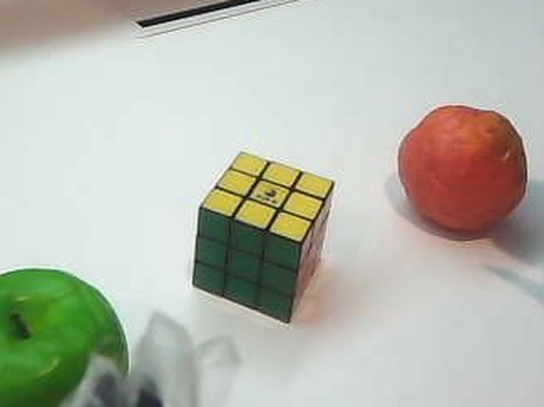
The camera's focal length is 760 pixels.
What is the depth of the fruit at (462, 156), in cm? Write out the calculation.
True size ≈ 7.4 cm
Edges: (462, 106), (462, 230)
Apparent size = 230 - 106 = 124 px
Depth = focal length × true size / apparent size = 760 × 7.4 / 124 = 45.4 cm
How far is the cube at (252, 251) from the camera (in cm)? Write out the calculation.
True size ≈ 7.8 cm
Edges: (236, 302), (282, 165)
Apparent size = √((282 - 236)² + (302 - 165)²) = 145 px
Depth = focal length × true size / apparent size = 760 × 7.8 / 145 = 40.9 cm
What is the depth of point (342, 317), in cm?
40.9
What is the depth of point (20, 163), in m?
0.502
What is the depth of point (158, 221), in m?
0.463
